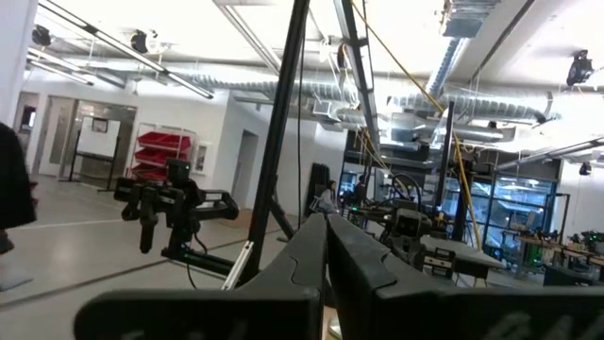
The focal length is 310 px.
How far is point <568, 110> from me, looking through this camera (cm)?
360.3 cm.
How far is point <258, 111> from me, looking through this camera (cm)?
610.2 cm.
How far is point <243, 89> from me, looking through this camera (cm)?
502.0 cm.
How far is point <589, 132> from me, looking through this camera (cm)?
402.6 cm.
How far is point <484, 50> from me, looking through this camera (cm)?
326.5 cm.
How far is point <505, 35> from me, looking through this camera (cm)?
294.0 cm.
